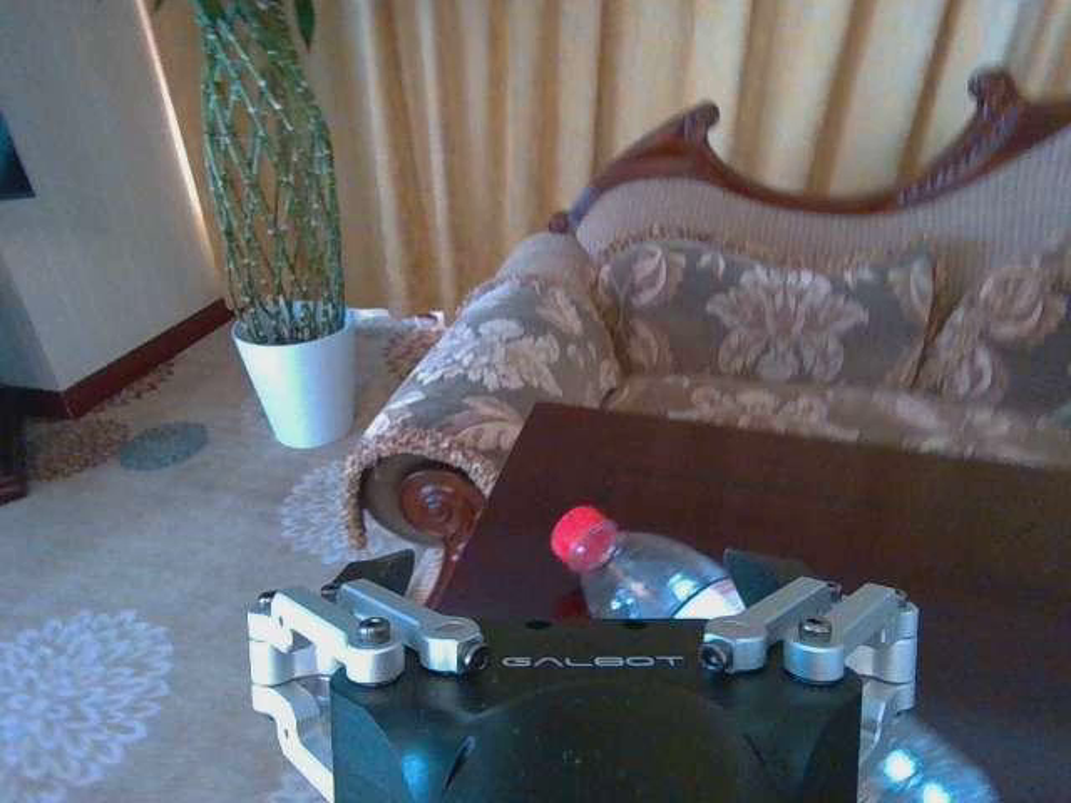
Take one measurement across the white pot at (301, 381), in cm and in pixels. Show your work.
True size ≈ 27.5 cm
Endpoints: (254, 387), (356, 375)
Size in pixels = √((356 - 254)² + (387 - 375)²) = 103 px
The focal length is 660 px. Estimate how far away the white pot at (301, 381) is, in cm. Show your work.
Distance from the camera = focal length × true size / size in pixels = 660 × 27.5 / 103 = 176.2 cm
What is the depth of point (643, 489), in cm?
44.0
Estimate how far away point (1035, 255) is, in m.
1.228
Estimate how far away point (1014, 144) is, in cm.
133.6
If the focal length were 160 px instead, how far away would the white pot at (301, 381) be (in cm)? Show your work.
Distance from the camera = focal length × true size / size in pixels = 160 × 27.5 / 103 = 42.7 cm
